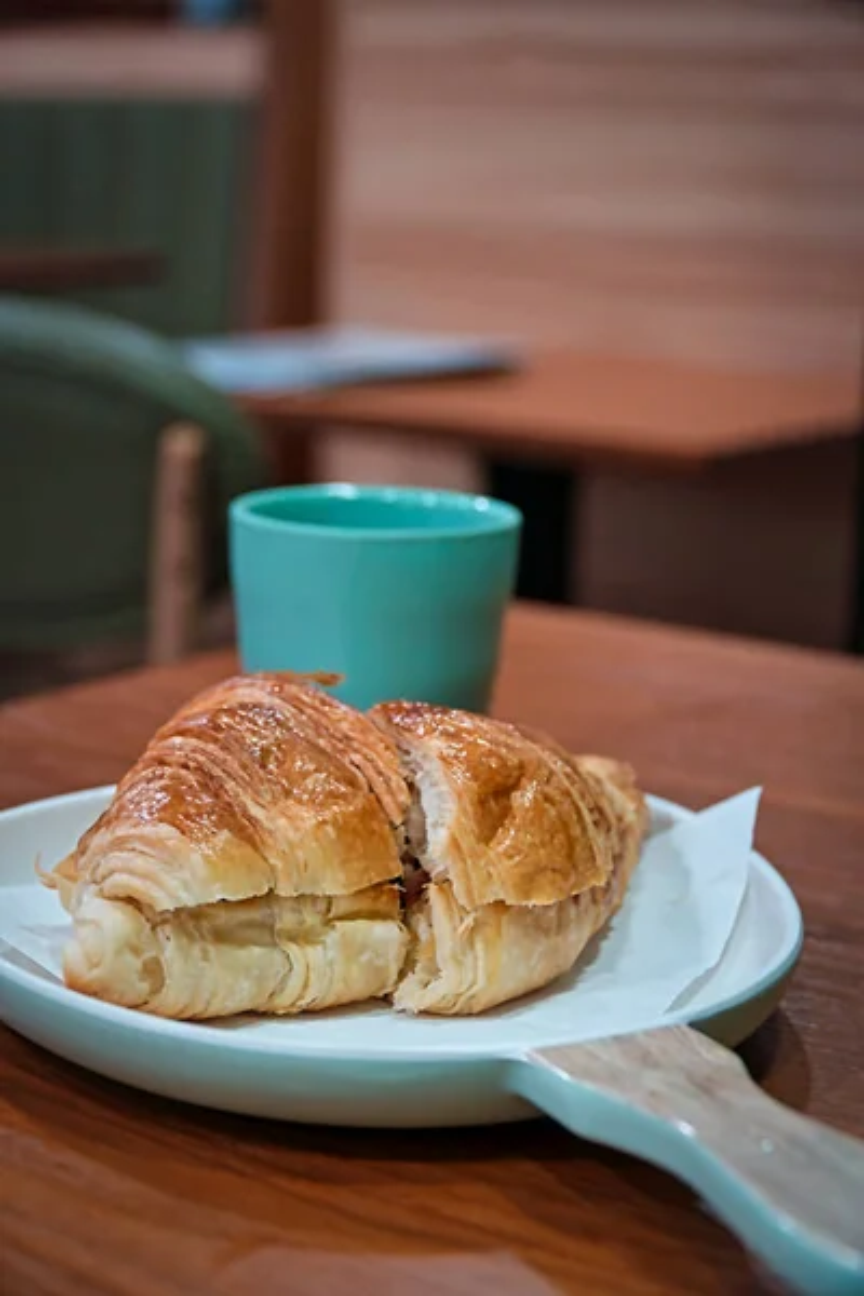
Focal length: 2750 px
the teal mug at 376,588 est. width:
79 millimeters
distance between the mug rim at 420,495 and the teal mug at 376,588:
67 millimeters
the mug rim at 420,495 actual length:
87 millimeters
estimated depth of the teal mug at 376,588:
776 millimeters
